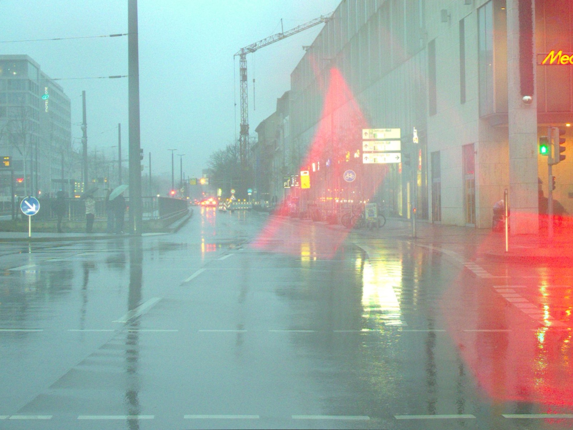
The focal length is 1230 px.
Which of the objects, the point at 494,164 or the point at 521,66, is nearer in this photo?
the point at 521,66

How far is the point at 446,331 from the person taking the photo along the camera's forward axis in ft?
185

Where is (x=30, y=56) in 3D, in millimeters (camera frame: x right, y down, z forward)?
(-8154, -4999, 38993)

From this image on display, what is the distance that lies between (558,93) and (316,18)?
13048 millimetres

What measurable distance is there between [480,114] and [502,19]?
18.2 ft

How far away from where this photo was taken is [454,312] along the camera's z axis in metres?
56.4

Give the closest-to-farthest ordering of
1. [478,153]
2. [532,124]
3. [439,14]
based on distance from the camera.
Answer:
[532,124]
[478,153]
[439,14]

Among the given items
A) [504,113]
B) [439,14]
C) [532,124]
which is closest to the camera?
[532,124]

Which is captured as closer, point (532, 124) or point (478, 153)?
point (532, 124)

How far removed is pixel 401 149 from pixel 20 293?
75.7ft

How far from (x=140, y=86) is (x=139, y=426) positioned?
3860cm

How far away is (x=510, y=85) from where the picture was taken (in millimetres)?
48450

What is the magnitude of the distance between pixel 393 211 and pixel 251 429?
49.5m

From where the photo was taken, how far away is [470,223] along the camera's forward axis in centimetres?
5443

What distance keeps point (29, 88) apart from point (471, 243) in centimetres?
2495

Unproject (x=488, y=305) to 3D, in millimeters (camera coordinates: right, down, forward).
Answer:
(8420, 3751, 51223)

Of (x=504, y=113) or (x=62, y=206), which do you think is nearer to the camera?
(x=62, y=206)

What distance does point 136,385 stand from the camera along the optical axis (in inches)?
371

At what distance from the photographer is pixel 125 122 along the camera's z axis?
1574 inches

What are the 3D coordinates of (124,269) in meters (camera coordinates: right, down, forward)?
(-5.85, 1.96, 44.34)

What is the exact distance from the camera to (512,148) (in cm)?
5095

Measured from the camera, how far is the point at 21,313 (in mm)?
39063

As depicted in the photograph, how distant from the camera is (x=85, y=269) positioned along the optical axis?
39477mm
